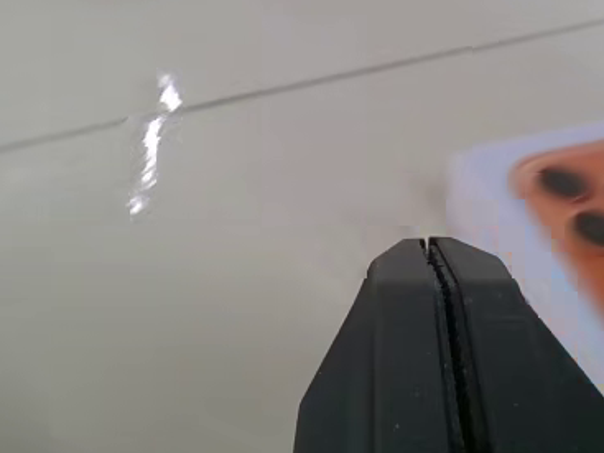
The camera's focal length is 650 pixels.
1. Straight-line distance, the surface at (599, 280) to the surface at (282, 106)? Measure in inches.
about 5.4 in
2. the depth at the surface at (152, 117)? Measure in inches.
about 9.2 in
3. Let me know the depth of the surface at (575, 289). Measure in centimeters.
about 16.1 cm
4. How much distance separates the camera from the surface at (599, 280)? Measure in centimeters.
about 16.4 cm
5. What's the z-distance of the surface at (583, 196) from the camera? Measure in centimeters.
about 18.6 cm
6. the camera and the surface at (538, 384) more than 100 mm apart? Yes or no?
no
